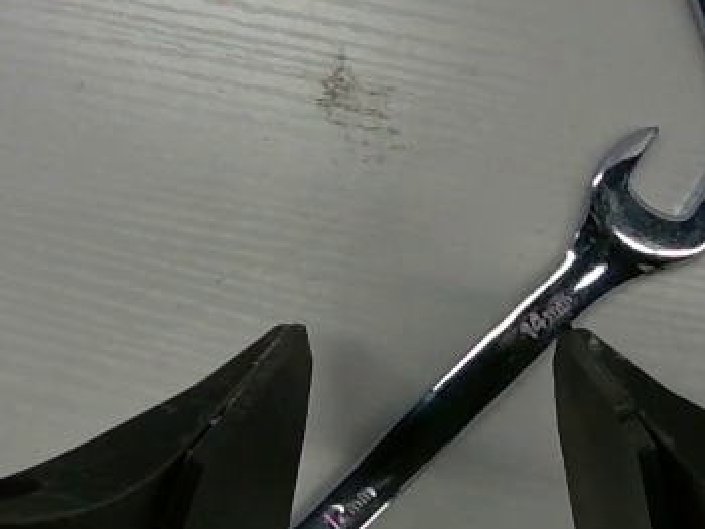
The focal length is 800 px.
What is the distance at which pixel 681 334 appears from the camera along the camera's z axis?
6.47 inches

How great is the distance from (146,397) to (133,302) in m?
0.020

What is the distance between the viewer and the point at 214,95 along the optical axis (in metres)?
0.167

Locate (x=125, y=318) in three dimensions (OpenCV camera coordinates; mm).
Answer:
(-47, 11, 173)

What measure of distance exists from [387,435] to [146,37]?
98mm

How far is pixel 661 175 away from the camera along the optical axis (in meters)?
0.162

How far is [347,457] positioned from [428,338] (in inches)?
1.21

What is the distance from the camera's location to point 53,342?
174mm

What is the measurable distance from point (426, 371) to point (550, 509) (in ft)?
0.134

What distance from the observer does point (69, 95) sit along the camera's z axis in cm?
17.0

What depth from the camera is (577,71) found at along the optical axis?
161 millimetres

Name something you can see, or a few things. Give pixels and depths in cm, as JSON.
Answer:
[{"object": "worktop", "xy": [93, 57], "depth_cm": 16.9}, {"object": "silver wrench", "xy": [476, 379], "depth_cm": 16.8}]

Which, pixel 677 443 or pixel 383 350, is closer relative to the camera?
pixel 677 443

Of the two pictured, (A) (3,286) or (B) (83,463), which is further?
(A) (3,286)

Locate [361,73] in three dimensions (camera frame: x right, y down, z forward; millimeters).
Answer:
(2, -40, 165)

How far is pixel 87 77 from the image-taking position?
0.555 ft

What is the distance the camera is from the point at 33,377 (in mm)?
175
